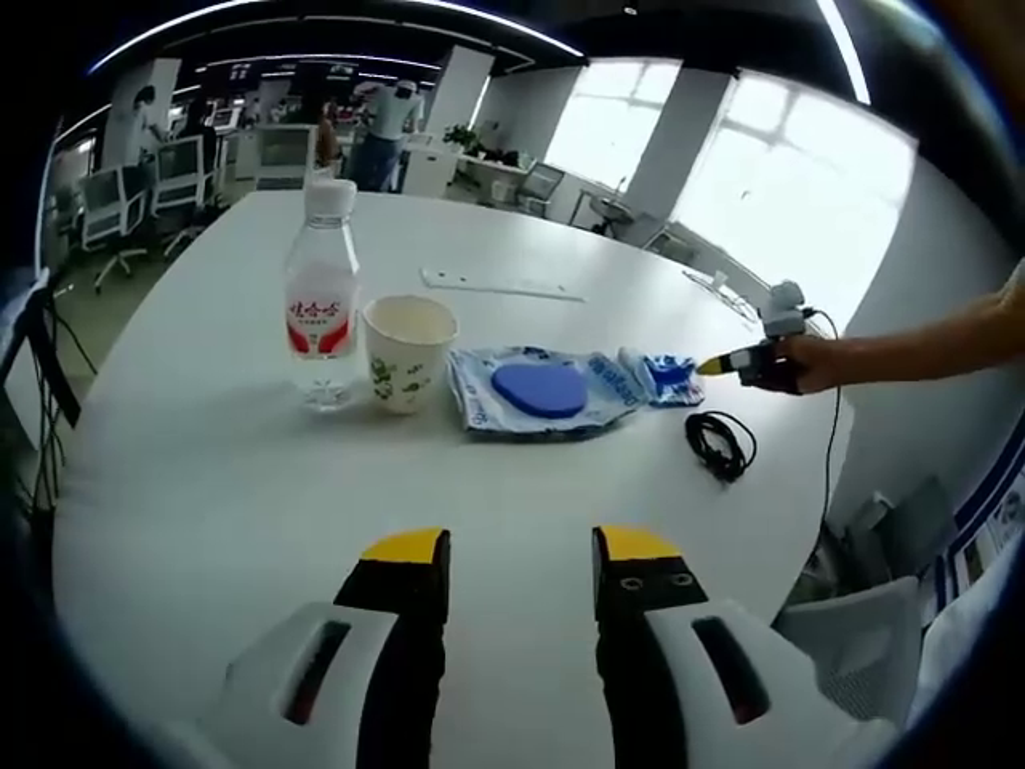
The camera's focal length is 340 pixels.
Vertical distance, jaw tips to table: 102 millimetres
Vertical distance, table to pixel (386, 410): 0 millimetres
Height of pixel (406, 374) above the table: 47 millimetres
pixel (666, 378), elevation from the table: 17 millimetres
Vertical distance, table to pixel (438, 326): 67 millimetres
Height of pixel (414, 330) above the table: 55 millimetres
